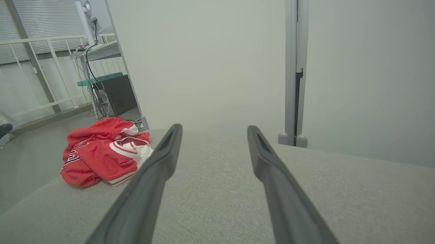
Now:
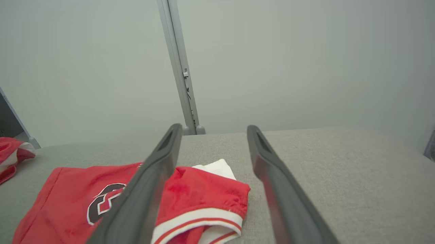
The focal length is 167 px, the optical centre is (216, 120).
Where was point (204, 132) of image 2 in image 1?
[304, 144]
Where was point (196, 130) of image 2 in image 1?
[296, 140]
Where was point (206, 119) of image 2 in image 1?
[313, 128]
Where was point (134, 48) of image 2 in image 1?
[248, 44]
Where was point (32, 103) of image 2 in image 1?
[149, 87]
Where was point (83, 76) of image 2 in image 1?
[194, 69]
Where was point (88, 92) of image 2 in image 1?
[195, 84]
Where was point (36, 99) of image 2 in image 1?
[153, 85]
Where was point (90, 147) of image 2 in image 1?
[203, 138]
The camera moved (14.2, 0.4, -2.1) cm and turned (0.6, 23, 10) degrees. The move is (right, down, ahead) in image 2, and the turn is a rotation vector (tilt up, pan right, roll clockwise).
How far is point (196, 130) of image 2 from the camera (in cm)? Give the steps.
Match in image 1: (296, 140)
Lens distortion: small
With the camera's turn undone = (296, 140) rotated by (-0.6, -23, -10) degrees = (226, 132)
Parallax in x = 226 - 196 = 30 px
Pixels from centre = 226 - 216 = 10 px
Depth = (focal length * move right - pixels from centre * move ahead) / parallax = (167 * 14.2 - 10 * (-2.1)) / 30 = (2371.4 - (-21)) / 30 = 2392.4 / 30 = 79.7 cm
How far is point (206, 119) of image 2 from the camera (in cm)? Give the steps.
Match in image 1: (313, 128)
Lens distortion: small
With the camera's turn undone = (313, 128) rotated by (-0.6, -23, -10) degrees = (237, 119)
Parallax in x = 237 - 206 = 31 px
Pixels from centre = 237 - 216 = 21 px
Depth = (focal length * move right - pixels from centre * move ahead) / parallax = (167 * 14.2 - 21 * (-2.1)) / 31 = (2371.4 - (-44.1)) / 31 = 2415.5 / 31 = 77.9 cm
